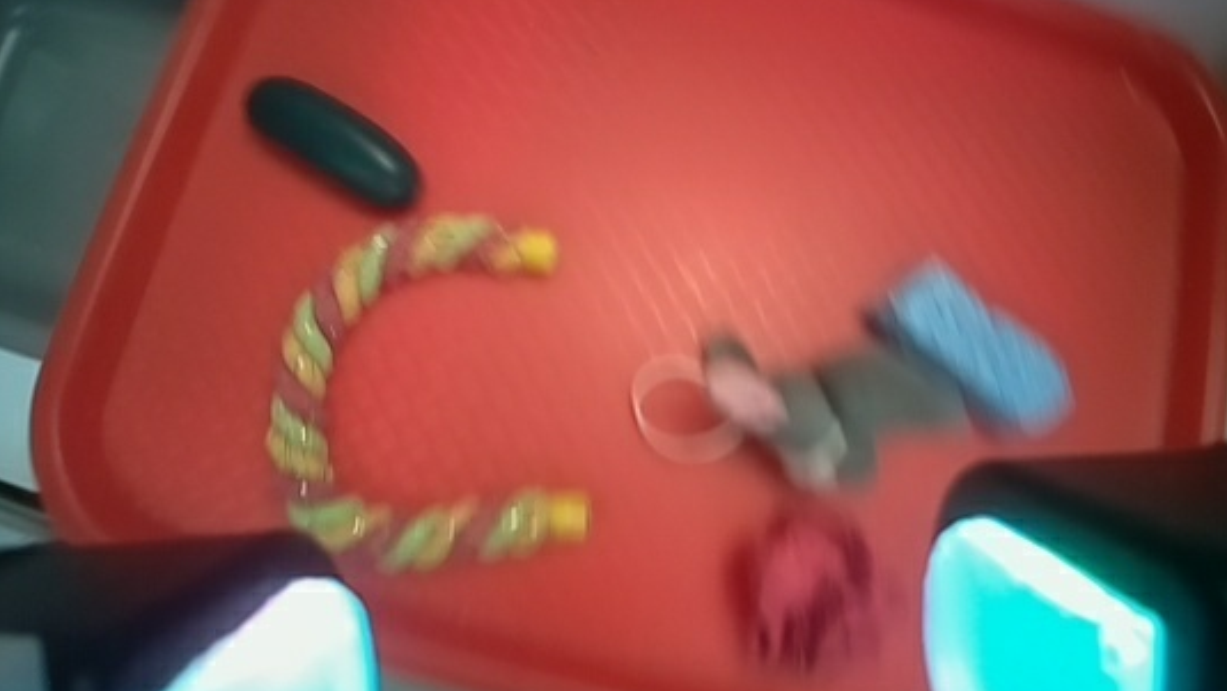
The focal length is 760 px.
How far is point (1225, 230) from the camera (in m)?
0.284
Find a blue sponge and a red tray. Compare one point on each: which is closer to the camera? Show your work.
Blue sponge: at (934, 317), depth: about 25.6 cm
Red tray: at (755, 106), depth: about 28.5 cm
Compare the depths: 25.6 < 28.5
Closer: blue sponge
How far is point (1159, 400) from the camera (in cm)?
27.8
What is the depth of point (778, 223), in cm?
27.7
